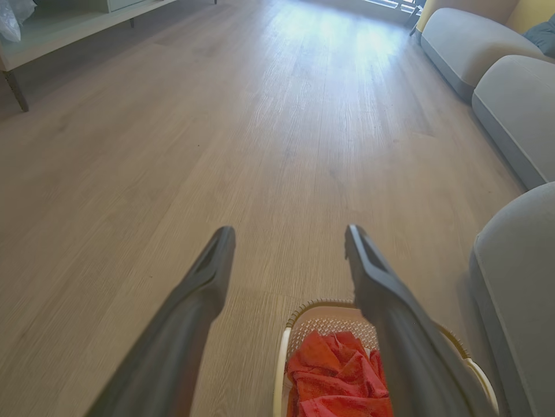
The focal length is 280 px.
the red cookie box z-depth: no red cookie box in this image
camera-to-clothing distance: 0.41 m
